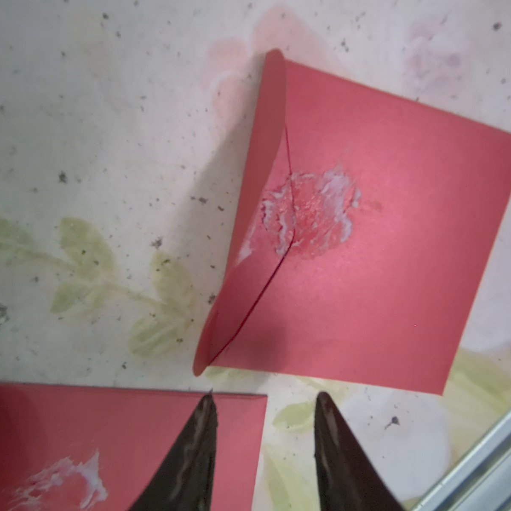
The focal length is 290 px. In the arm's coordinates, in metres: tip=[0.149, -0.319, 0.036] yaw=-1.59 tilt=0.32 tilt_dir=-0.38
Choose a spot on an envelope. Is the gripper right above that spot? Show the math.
Envelope: pixel (377, 179)
Where the gripper would land: (258, 365)
Gap right in the image ≈ 0.047 m
Gap up in the image ≈ 0.071 m
Image right, in the arm's axes = (cos(yaw), sin(yaw)) = (cos(-1.59), sin(-1.59)) = (-0.019, -1.000)
Image up, in the arm's axes = (-sin(yaw), cos(yaw)) = (1.000, -0.019)
Move = gap right × image right + gap up × image up = 0.047 × (-0.019, -1.000) + 0.071 × (1.000, -0.019) = (0.070, -0.048) m
Goal = tip + move = (0.149, -0.319) + (0.070, -0.048) = (0.219, -0.367) m
Distance to move = √(0.070² + (-0.048)²) = 0.085 m
Lined up (within 0.02 m)? 0.085 ≥ 0.02, so no
